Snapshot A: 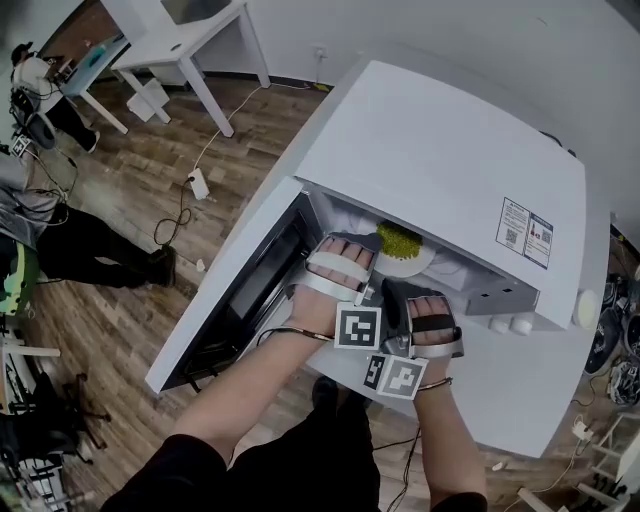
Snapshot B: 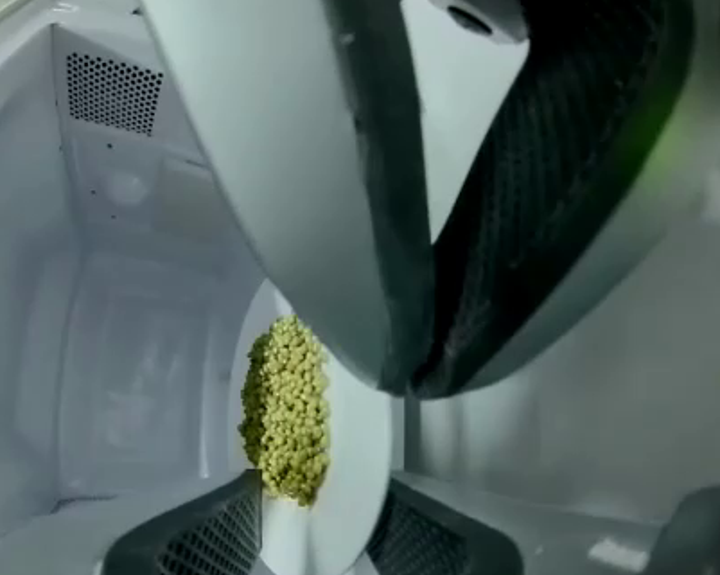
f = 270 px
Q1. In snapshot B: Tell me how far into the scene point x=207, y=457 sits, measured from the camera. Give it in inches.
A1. ~10.0 in

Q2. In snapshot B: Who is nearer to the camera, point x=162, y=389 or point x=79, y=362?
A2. Point x=79, y=362

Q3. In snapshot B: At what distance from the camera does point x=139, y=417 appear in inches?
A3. ~8.6 in

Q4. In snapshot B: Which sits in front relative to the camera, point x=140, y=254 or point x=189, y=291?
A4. Point x=140, y=254

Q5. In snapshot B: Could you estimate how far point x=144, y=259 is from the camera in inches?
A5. ~8.9 in

